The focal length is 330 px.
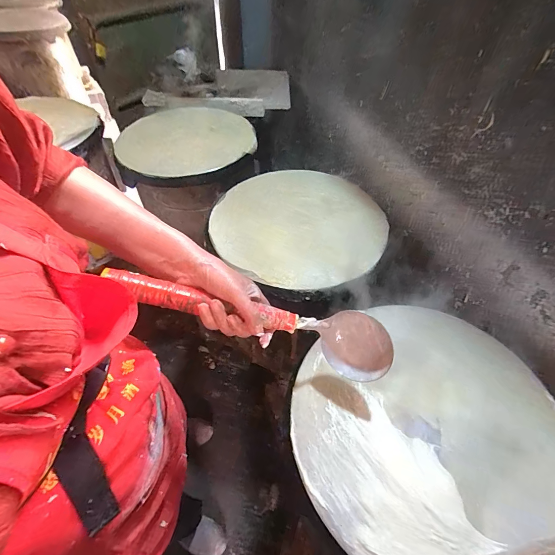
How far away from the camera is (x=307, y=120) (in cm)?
125.8

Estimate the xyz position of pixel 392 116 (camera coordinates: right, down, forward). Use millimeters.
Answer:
(317, -442, 907)

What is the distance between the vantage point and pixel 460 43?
0.576m

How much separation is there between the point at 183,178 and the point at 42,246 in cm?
66.8

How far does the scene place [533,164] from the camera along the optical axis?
575mm

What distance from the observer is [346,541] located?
368mm

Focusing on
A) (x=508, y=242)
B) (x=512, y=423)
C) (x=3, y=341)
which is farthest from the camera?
(x=508, y=242)

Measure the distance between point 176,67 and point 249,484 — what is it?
1516 mm

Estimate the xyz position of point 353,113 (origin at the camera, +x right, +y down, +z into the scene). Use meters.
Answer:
(0.240, -0.516, 1.041)

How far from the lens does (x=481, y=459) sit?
1.391 ft

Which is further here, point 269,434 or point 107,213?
point 269,434

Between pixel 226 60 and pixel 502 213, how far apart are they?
1.355 meters

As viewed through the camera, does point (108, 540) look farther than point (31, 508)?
Yes

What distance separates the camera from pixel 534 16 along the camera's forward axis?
472 mm

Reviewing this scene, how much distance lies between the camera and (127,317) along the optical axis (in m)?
0.276

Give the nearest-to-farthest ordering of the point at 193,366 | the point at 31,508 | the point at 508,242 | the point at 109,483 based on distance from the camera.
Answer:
the point at 31,508 < the point at 109,483 < the point at 508,242 < the point at 193,366

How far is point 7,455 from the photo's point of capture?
0.186 metres

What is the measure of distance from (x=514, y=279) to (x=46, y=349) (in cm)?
76.5

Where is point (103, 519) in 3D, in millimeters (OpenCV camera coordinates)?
(-174, 243, 324)

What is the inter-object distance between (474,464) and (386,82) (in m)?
0.882

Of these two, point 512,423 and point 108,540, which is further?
point 512,423

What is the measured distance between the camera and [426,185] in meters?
0.802

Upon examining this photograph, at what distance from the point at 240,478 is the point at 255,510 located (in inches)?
4.41
